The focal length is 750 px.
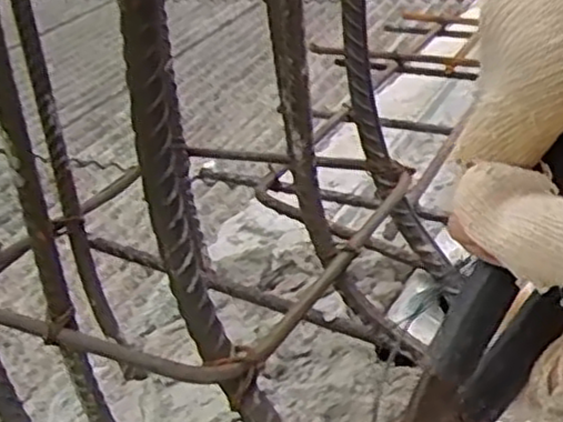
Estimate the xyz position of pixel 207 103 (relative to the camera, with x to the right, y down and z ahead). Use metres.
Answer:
(-0.259, -0.373, 2.607)

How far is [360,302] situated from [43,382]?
1.294 metres

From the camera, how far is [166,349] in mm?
460

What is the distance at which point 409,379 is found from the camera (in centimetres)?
36.2

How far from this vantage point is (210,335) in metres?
0.290

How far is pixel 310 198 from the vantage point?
1.165 feet

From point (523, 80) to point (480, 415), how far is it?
126 mm

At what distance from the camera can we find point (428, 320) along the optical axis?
43.6 centimetres

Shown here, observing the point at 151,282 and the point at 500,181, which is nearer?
the point at 500,181

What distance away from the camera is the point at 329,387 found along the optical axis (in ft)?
1.193

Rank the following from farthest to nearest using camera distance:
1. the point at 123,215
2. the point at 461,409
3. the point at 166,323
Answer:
the point at 123,215, the point at 166,323, the point at 461,409

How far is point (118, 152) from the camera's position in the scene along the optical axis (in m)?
2.544

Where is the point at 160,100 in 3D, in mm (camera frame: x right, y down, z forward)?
(-42, -38, 259)

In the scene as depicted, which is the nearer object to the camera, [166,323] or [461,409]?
[461,409]

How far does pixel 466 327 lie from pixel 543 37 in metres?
0.104

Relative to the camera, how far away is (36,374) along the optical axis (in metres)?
1.526

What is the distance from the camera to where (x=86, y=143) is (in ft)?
8.623

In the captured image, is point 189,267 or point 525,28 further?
point 189,267

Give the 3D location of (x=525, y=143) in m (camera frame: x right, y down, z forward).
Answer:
(0.084, -0.023, 0.258)

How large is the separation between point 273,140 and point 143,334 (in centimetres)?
181.9

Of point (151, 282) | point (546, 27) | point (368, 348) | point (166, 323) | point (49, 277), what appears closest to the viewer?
point (546, 27)

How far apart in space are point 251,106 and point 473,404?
7.761ft

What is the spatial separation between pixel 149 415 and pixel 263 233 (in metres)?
0.218
